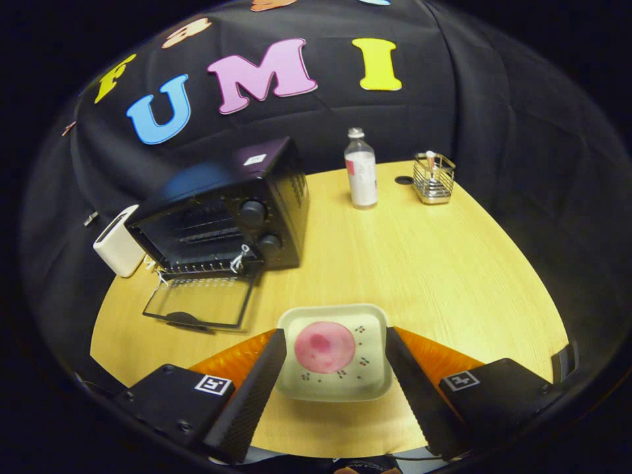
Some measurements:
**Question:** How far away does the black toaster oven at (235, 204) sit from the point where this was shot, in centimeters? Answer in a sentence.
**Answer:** It's roughly 27.4 cm from the lens.

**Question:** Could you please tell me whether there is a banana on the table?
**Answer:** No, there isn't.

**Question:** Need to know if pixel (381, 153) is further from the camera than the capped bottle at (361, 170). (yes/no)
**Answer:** Yes

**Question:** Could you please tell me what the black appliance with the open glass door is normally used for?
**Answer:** Toasting or baking food

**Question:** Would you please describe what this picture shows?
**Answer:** A two-jawed gripper holds a pale square dish with a round pink item in it over a light wooden table, with an open black toaster oven, a bottle and a small wire holder beyond it, and colourful letters on a black cloth behind.

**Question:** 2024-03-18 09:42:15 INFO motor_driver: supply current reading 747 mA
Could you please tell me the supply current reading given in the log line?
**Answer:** 747 mA

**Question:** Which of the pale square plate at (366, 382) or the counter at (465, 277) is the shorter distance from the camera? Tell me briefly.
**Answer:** the pale square plate

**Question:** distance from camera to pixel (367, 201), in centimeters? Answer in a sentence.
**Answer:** I'd estimate 45.0 cm.

